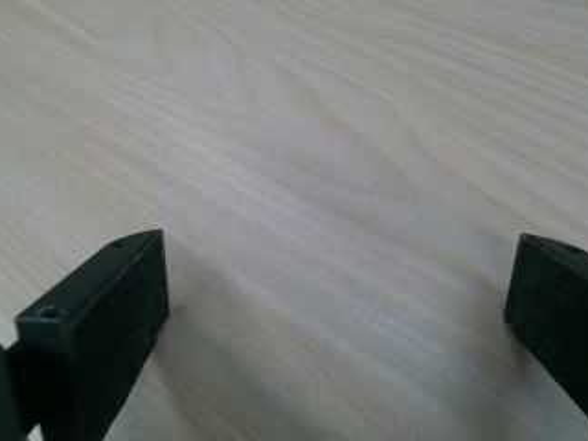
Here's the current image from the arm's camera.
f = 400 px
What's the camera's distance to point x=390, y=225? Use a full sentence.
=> From where the picture was taken, point x=390, y=225 is about 112 mm away.
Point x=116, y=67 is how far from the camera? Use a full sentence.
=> Point x=116, y=67 has a depth from the camera of 144 mm.
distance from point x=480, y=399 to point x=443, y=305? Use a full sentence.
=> The real-world distance between point x=480, y=399 and point x=443, y=305 is approximately 22 mm.
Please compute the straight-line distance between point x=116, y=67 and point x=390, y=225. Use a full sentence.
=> The straight-line distance between point x=116, y=67 and point x=390, y=225 is 112 mm.
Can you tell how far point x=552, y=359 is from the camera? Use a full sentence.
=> The distance between the lens and point x=552, y=359 is 75 mm.
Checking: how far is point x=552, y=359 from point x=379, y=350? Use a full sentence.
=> The distance of point x=552, y=359 from point x=379, y=350 is about 36 mm.
